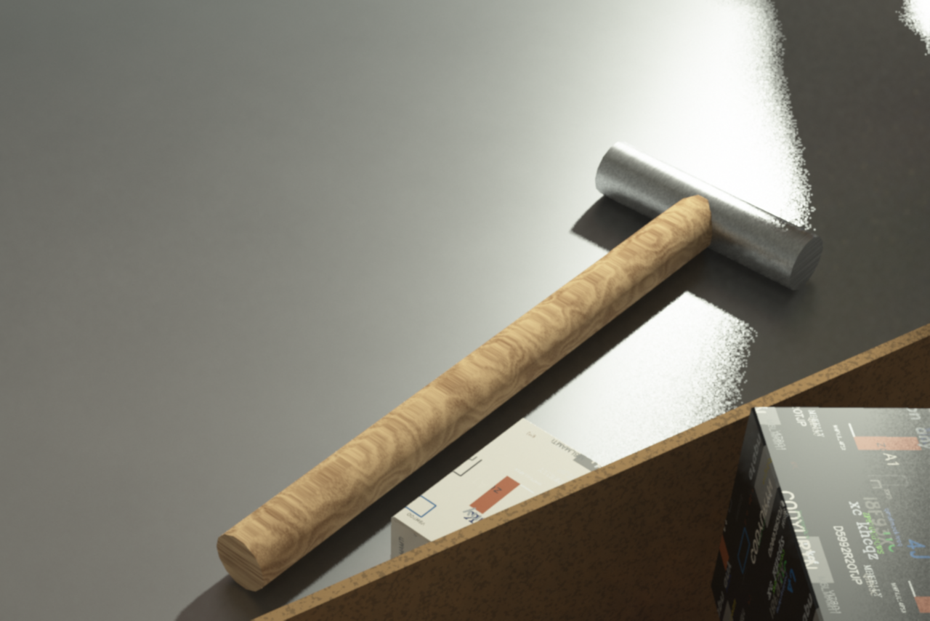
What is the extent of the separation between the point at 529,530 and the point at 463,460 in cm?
18.7

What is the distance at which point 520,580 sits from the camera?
61.2 centimetres

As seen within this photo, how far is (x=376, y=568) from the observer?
573mm

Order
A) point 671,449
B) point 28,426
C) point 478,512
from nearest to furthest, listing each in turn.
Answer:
point 671,449
point 478,512
point 28,426

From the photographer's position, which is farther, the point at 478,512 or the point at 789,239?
the point at 789,239

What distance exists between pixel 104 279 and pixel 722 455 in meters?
0.344

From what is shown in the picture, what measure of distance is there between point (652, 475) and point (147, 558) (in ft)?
0.718

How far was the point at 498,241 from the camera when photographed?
0.900 meters

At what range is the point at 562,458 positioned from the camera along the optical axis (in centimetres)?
73.7

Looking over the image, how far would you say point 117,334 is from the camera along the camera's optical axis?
0.839 m

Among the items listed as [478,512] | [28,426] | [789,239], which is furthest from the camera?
[789,239]

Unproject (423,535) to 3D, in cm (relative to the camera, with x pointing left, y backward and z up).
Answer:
(1.5, -70.3, -8.2)

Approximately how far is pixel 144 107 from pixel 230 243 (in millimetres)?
123

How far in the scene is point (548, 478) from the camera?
728 millimetres

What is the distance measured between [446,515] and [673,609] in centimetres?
9.3

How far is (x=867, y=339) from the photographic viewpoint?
85.3cm

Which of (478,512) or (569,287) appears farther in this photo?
(569,287)

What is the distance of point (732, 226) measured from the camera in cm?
87.8

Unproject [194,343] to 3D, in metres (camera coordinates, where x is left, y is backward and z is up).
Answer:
(0.117, -0.836, -0.014)

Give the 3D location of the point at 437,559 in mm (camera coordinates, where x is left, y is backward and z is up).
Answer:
(8, -581, -75)

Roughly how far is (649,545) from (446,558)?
0.089 meters

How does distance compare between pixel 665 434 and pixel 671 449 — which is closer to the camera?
pixel 671 449

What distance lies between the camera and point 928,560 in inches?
21.08
